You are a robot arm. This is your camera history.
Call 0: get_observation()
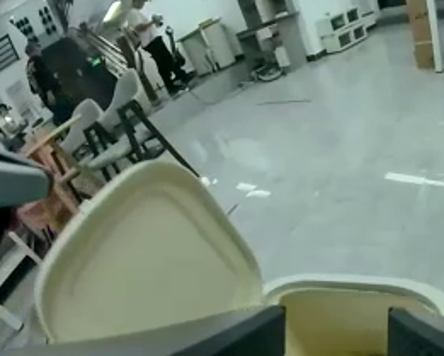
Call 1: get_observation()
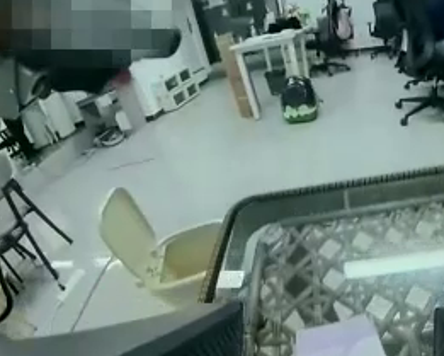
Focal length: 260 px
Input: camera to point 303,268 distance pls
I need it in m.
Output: 0.27
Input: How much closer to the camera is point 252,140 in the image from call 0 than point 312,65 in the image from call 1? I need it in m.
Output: 2.06
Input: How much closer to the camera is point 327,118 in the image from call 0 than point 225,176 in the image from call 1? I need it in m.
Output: 0.29
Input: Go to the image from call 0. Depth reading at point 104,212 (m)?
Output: 0.20
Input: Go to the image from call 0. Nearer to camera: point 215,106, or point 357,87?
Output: point 357,87
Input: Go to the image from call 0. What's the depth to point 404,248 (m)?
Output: 0.62
